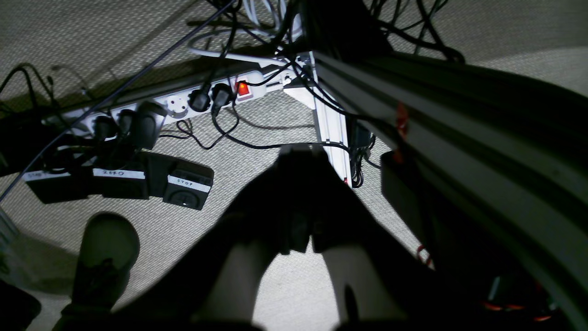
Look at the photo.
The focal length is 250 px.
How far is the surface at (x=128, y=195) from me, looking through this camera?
~0.51 m
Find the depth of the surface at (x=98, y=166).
~0.48 m
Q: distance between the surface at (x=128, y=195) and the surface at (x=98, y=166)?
~0.08 m
